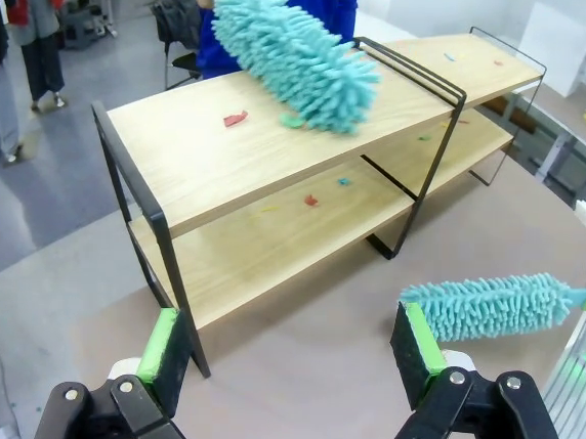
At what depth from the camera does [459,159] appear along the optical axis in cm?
67.8

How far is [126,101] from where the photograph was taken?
7.837 ft

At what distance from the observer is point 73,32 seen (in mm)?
2757

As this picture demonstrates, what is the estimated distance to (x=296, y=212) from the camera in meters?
0.551

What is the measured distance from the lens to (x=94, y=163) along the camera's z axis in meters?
1.948

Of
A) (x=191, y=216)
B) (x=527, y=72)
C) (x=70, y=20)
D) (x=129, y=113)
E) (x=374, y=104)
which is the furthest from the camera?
(x=70, y=20)

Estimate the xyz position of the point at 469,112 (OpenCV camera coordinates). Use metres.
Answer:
(0.430, -0.261, 0.809)

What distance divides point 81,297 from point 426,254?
1368 millimetres

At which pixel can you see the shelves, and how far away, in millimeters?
(223, 160), 334 millimeters

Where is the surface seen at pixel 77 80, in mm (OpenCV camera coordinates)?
(-1802, -1159, 2588)

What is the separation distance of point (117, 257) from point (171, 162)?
1.400 m

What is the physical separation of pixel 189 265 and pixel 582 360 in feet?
3.145

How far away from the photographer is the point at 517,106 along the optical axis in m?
2.346

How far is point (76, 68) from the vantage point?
2748 mm

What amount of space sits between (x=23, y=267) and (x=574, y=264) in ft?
6.899

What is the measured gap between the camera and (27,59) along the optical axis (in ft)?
6.017

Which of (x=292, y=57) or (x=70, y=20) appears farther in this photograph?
(x=70, y=20)

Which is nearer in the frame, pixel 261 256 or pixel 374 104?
pixel 374 104
